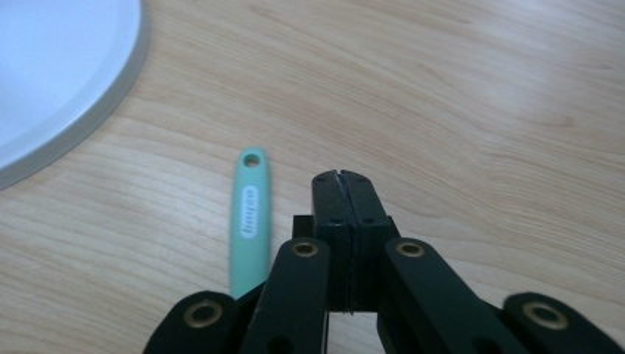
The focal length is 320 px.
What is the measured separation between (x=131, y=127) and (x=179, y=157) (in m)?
0.030

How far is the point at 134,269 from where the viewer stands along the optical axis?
0.437ft

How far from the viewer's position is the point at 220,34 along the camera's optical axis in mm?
194

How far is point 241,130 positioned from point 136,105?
0.187 ft

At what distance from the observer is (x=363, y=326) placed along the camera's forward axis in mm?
130

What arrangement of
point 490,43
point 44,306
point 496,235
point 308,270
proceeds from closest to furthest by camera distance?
point 308,270 → point 44,306 → point 496,235 → point 490,43

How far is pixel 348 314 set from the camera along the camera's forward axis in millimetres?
132

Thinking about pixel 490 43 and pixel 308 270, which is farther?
pixel 490 43

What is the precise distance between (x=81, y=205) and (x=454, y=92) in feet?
0.677

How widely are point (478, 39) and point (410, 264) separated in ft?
0.681

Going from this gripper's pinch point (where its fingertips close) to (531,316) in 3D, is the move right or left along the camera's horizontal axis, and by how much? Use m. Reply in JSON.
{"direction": "right", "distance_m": 0.029}

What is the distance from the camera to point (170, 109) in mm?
168

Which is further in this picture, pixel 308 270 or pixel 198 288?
pixel 198 288

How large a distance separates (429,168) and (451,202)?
20 millimetres

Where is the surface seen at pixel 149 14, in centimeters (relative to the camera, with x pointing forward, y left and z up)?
(19.6, 10.0, 10.1)

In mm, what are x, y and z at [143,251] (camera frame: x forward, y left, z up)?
(137, 72, -32)

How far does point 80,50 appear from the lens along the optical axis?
166mm

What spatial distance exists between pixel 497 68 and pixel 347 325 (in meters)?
0.183

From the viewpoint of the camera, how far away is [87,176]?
14.9cm

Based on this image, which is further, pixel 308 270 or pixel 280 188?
pixel 280 188

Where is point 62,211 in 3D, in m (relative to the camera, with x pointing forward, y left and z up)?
(0.141, 0.110, -0.015)

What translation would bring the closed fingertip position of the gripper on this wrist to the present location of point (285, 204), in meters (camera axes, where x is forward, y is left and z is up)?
(0.039, 0.021, -0.004)

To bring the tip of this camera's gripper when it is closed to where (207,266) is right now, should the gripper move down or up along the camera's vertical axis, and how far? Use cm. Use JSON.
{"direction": "down", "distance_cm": 3.0}

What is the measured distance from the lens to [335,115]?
0.176 m

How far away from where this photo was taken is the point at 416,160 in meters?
0.169

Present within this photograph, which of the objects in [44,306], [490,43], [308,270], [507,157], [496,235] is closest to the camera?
[308,270]

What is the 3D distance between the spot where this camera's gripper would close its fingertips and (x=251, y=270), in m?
0.049
